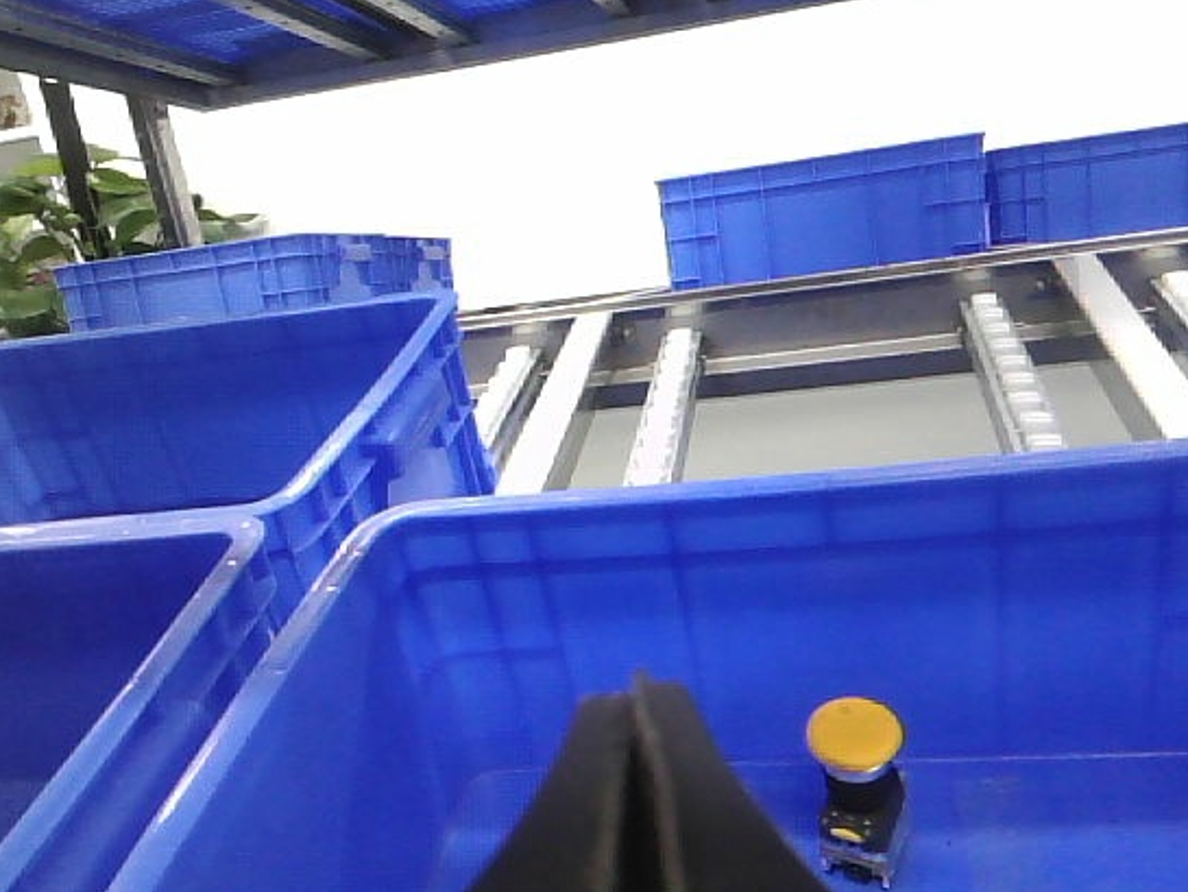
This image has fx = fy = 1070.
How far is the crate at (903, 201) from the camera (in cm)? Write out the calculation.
Real size ≈ 41.4 cm
Edge pixels: (667, 234), (981, 192)
Size in the image = √((981 - 667)² + (234 - 192)²) = 317 px
Depth = focal length · real size / size in the image = 1070 · 41.4 / 317 = 139.7 cm
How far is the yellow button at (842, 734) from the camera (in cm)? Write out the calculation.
Real size ≈ 3.7 cm
Edge pixels: (807, 734), (901, 734)
Size in the image = 901 - 807 = 94 px
Depth = focal length · real size / size in the image = 1070 · 3.7 / 94 = 42.1 cm
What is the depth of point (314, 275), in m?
1.599
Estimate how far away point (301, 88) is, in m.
2.115
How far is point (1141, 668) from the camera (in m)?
0.480
